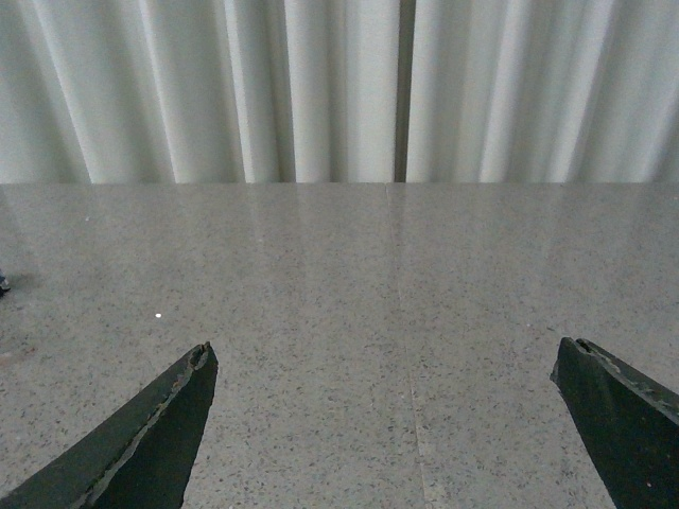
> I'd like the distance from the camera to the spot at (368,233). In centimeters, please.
about 51.3cm
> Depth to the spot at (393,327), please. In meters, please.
about 0.361m
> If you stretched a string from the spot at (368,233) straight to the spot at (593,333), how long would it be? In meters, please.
about 0.258m
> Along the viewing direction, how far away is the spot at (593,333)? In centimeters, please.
about 35.2cm
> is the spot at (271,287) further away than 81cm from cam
no
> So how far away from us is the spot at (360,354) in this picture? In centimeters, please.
about 33.3cm
